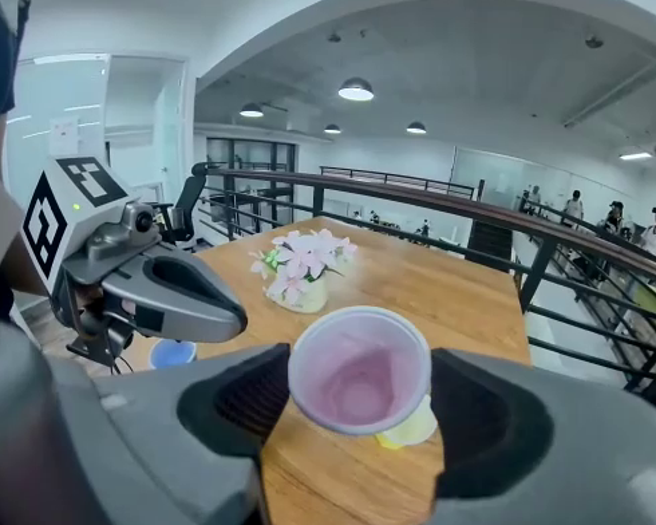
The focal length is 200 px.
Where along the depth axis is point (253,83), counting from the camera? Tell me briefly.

About 3.89 m from the camera.

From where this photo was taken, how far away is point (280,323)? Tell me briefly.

Estimated at 0.43 m.

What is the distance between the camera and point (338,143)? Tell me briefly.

Approximately 6.24 m.

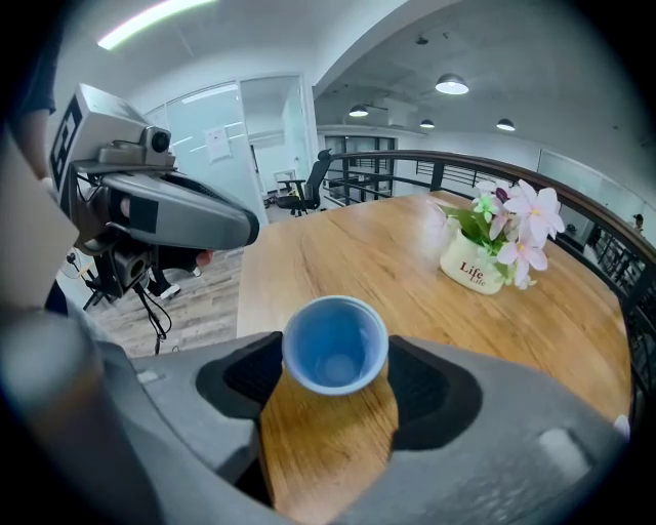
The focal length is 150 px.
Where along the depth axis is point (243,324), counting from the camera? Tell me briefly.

About 0.21 m from the camera.

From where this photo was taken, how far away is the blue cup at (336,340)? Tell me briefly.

Estimated at 0.12 m.

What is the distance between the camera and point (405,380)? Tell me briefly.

Approximately 0.06 m.

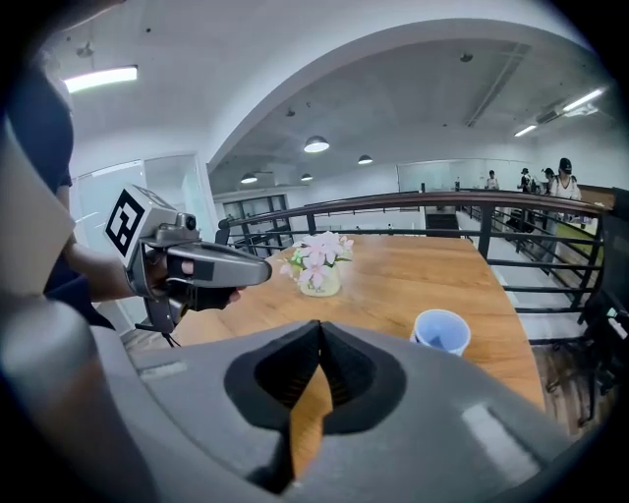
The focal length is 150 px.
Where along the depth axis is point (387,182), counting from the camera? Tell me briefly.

About 5.17 m from the camera.

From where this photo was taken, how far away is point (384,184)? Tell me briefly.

Estimated at 5.24 m.

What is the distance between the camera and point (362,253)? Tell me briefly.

Approximately 0.67 m.

